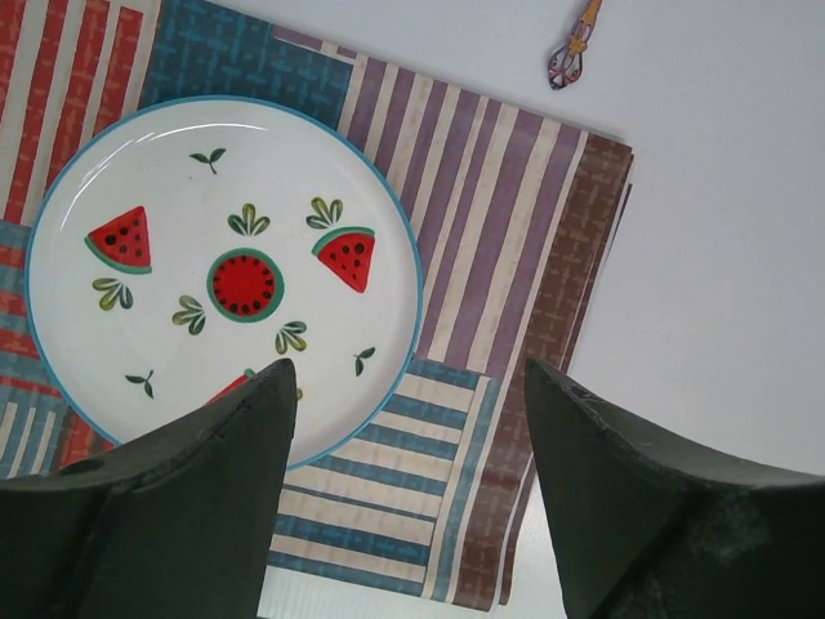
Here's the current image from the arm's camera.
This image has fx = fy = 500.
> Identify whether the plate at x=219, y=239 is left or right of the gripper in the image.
left
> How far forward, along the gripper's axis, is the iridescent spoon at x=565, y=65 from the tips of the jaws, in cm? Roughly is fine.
22 centimeters
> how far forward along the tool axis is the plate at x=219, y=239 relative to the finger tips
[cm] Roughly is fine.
13 centimeters
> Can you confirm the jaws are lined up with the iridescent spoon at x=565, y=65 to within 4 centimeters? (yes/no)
no
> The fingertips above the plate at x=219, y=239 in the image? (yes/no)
no
